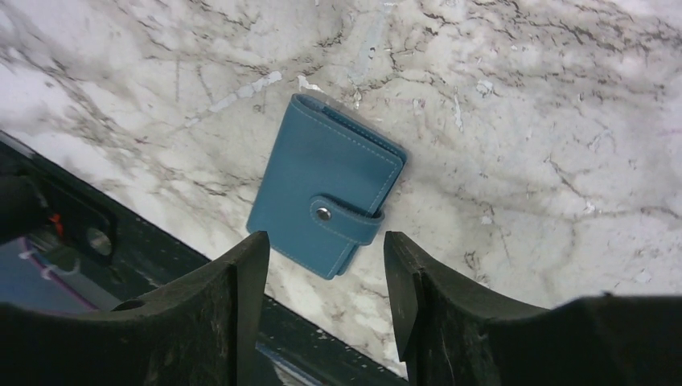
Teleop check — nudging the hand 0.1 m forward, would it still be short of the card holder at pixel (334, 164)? No.
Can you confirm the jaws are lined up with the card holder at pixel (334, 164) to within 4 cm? Yes.
